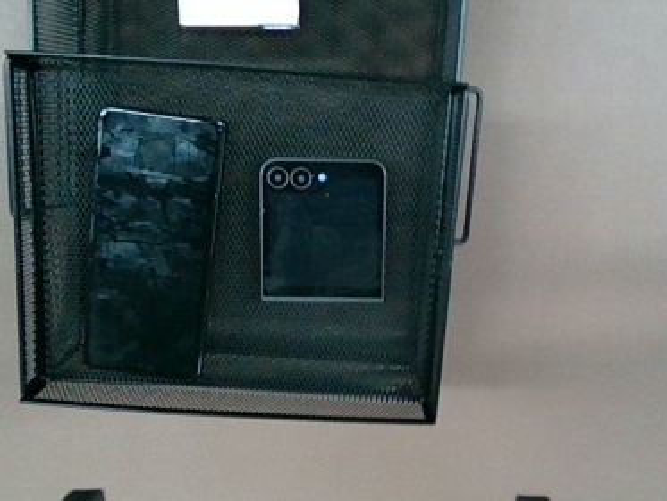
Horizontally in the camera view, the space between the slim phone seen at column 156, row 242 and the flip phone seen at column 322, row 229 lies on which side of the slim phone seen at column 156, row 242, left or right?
Right
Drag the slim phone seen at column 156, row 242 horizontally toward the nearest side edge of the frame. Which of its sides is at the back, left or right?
Right
